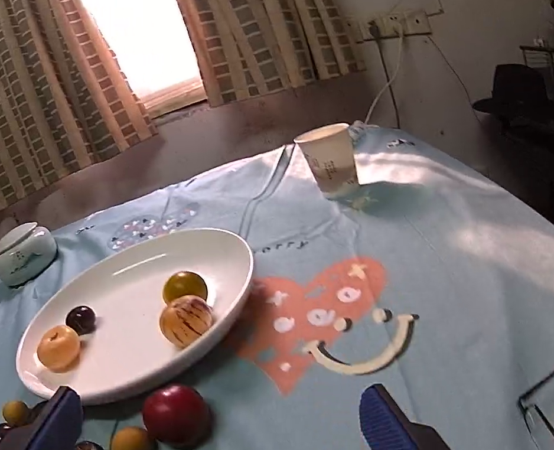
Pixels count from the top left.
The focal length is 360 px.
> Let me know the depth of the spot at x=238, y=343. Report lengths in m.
It's 0.27 metres away.
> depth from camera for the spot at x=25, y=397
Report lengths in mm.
I'd estimate 261 millimetres.
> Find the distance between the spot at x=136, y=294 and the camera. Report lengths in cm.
About 38 centimetres from the camera.
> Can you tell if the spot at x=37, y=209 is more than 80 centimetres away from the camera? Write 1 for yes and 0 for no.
1
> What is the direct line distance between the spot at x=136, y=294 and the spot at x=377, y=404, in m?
I'd say 0.34 metres.
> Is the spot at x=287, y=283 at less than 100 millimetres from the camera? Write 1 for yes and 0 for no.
0
